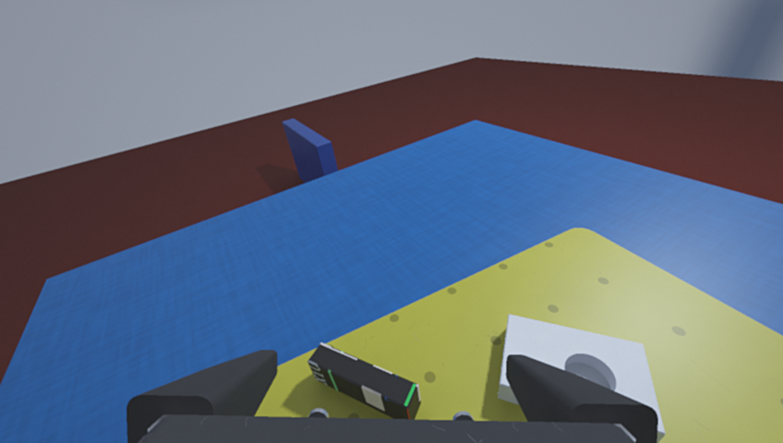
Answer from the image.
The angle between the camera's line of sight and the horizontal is 35 degrees.
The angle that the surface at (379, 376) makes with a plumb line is 90 degrees.
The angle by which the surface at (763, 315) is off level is 0 degrees.
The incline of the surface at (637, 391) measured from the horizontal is 0 degrees.
